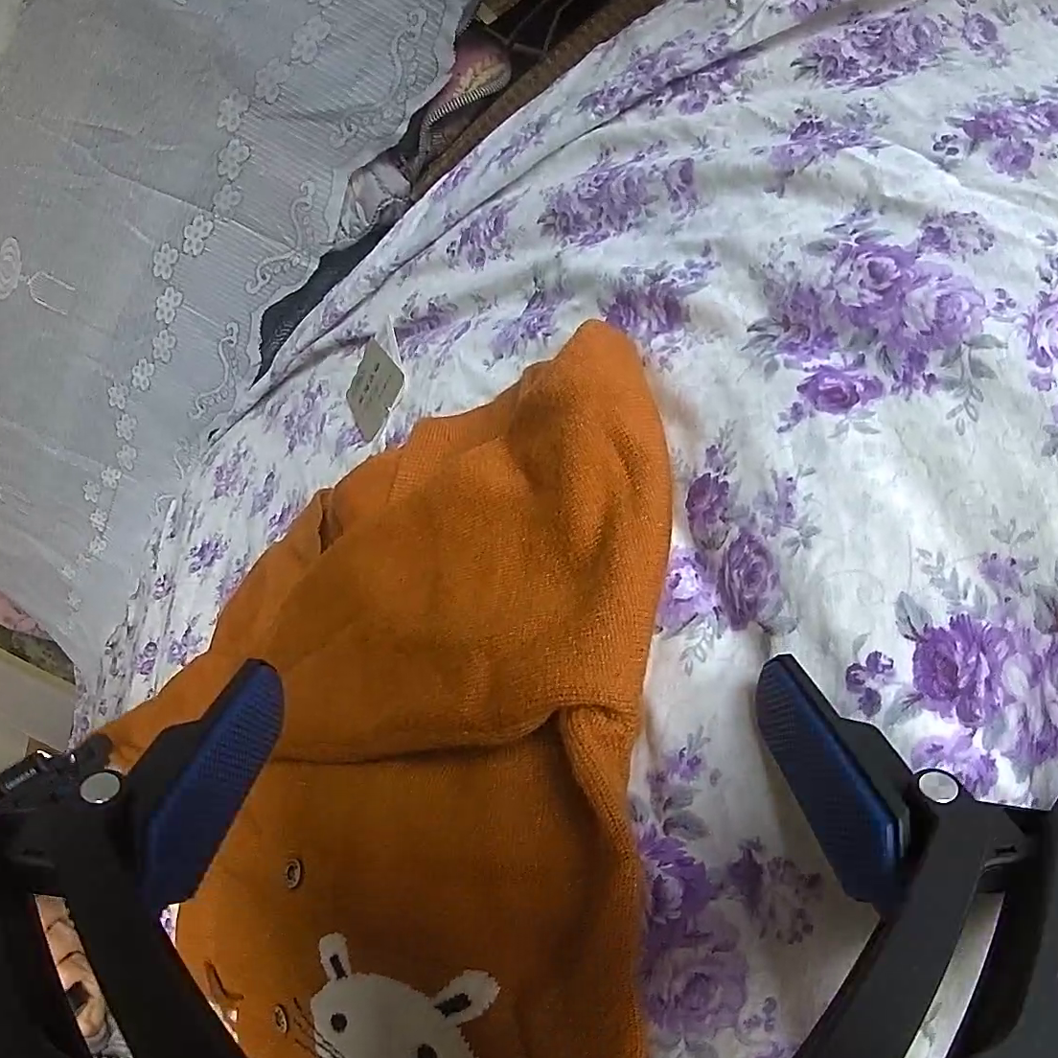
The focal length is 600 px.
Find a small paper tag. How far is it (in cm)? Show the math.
Location: (376, 387)
Endpoints: (358, 428), (389, 355)
Apparent size = √((389 - 358)² + (428 - 355)²) = 79 px
True size ≈ 5.2 cm
Distance from the camera = focal length × true size / apparent size = 600 × 5.2 / 79 = 39.5 cm
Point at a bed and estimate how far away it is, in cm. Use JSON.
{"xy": [951, 248], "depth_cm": 11.6}
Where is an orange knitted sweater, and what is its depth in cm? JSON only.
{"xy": [481, 612], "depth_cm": 16.9}
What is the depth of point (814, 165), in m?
0.165
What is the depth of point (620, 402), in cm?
16.9
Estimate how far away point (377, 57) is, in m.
0.443
